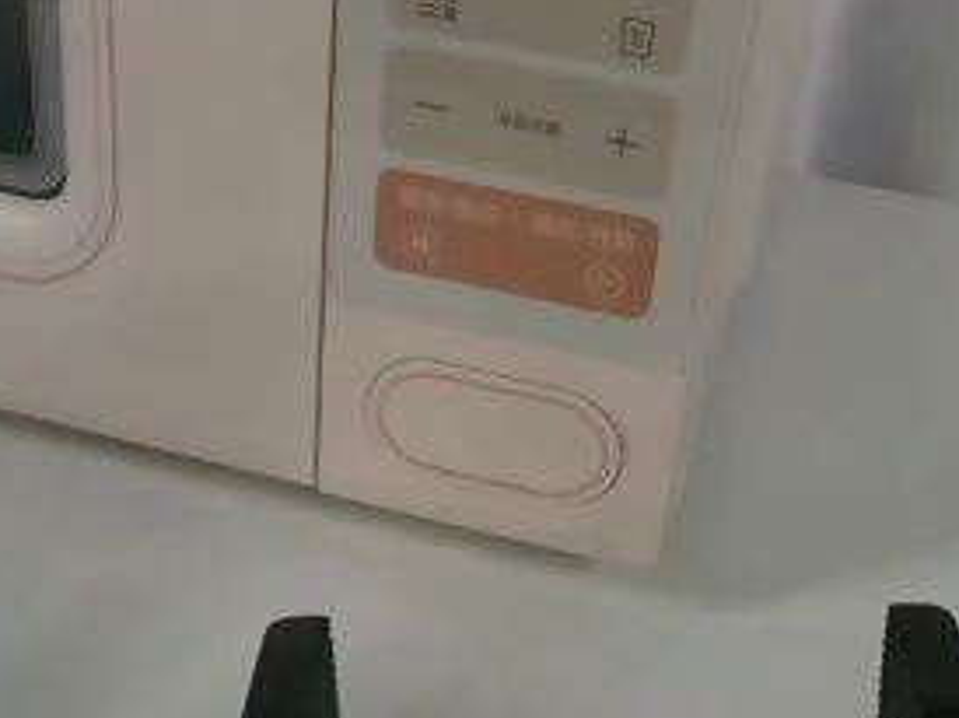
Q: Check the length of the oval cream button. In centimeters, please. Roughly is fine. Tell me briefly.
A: I'd guess 6cm.
